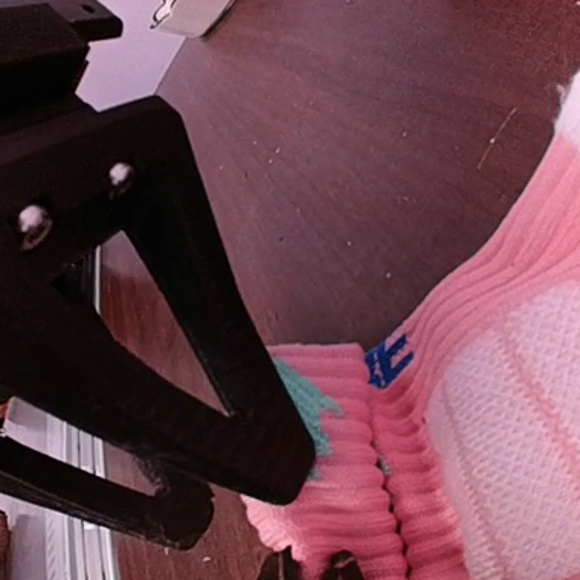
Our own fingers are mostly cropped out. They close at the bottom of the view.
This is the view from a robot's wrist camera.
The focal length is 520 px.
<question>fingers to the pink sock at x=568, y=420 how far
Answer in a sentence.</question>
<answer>Distance from the claw tips to the pink sock at x=568, y=420 is estimated at 57 mm.</answer>
